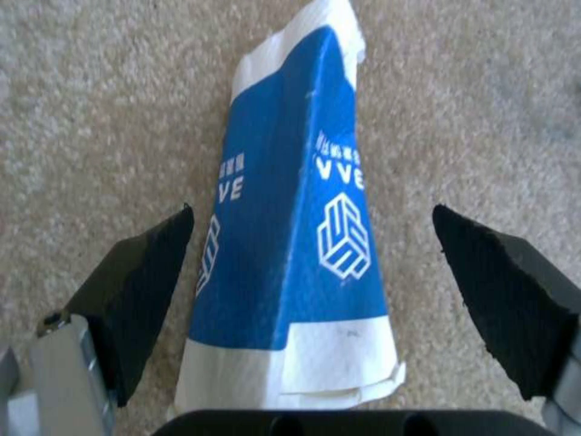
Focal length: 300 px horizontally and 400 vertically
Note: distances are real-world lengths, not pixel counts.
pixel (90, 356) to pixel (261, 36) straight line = 139 millimetres
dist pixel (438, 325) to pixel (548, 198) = 110 millimetres
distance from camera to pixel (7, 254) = 109 millimetres
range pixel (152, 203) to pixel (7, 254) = 52 millimetres
